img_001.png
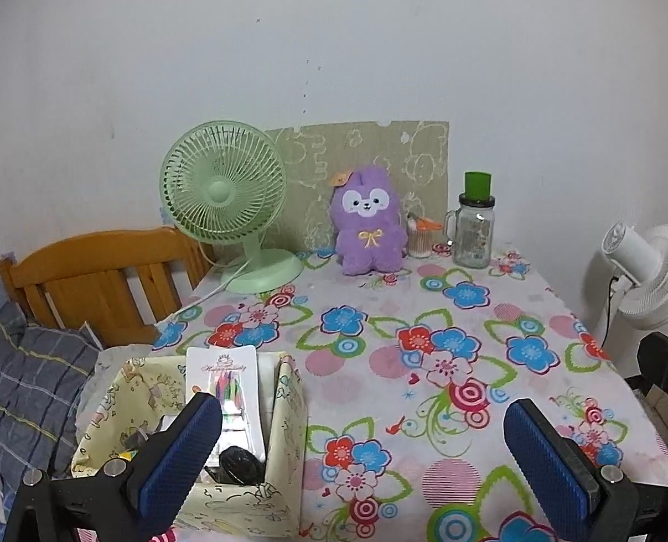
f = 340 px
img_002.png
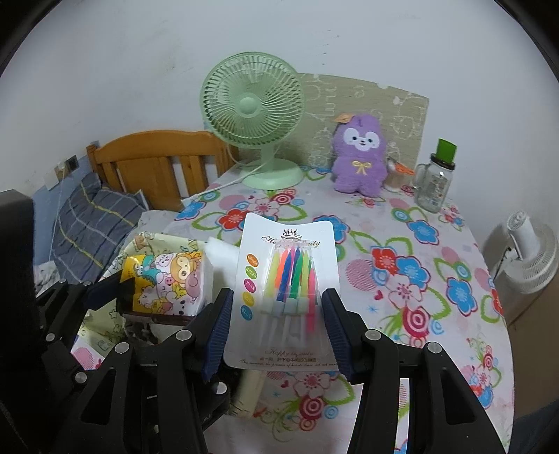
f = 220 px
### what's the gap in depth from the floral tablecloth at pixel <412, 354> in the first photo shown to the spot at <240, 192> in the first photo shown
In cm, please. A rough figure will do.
8

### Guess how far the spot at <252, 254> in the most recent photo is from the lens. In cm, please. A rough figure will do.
14

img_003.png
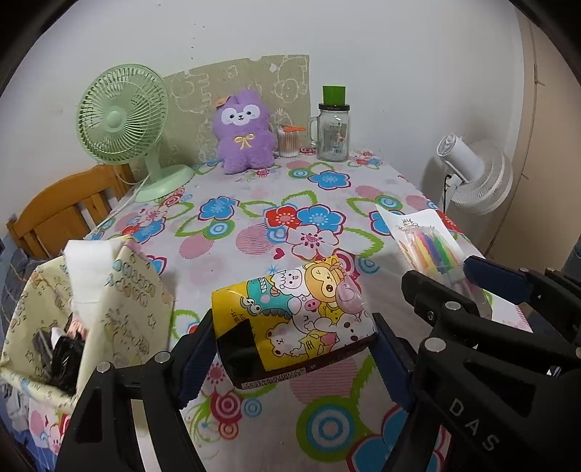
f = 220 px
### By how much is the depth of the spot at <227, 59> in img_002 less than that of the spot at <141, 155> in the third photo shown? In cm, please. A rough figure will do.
6

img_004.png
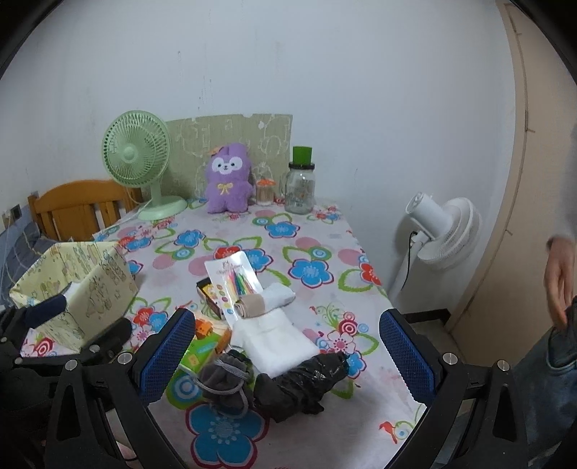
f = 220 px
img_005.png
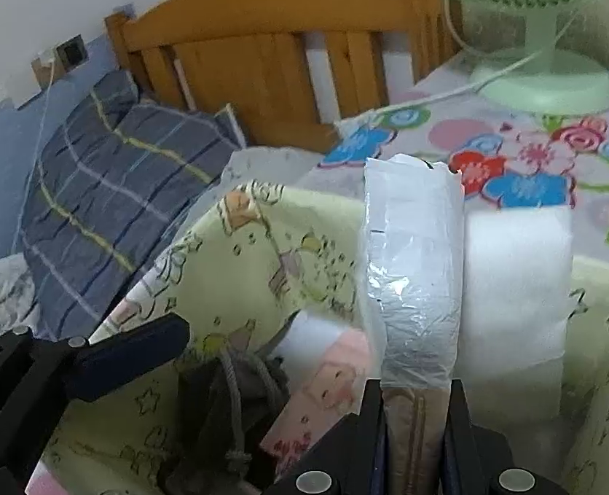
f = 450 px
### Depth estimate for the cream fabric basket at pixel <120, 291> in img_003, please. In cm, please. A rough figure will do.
13

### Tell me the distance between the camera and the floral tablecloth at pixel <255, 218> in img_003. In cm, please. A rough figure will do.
33

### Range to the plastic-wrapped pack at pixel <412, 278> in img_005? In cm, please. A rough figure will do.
12

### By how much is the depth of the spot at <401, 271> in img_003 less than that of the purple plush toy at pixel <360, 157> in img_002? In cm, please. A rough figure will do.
22

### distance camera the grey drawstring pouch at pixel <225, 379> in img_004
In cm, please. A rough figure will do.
19

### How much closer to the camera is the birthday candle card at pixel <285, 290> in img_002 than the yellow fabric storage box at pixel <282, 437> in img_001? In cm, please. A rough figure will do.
11

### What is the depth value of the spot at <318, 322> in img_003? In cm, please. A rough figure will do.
10

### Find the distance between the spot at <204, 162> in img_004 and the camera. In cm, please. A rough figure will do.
67

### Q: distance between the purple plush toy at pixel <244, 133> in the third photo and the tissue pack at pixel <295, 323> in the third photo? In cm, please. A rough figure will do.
46

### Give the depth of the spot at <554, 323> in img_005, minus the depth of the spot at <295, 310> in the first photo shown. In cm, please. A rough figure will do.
-44

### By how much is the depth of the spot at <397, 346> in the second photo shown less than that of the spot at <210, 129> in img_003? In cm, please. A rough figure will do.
45

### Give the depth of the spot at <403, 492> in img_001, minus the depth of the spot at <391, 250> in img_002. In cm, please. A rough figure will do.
-9

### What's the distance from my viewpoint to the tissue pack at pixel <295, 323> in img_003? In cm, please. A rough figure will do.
10

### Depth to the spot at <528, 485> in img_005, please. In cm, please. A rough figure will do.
7

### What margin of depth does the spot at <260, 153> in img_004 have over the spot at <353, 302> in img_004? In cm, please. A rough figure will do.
34

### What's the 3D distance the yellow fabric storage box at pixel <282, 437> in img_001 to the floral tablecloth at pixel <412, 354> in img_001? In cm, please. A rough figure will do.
25

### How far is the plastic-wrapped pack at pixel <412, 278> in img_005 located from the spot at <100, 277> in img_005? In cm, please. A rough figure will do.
76

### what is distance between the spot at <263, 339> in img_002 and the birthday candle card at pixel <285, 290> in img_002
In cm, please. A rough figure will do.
3

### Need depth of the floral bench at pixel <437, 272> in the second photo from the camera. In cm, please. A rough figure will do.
31

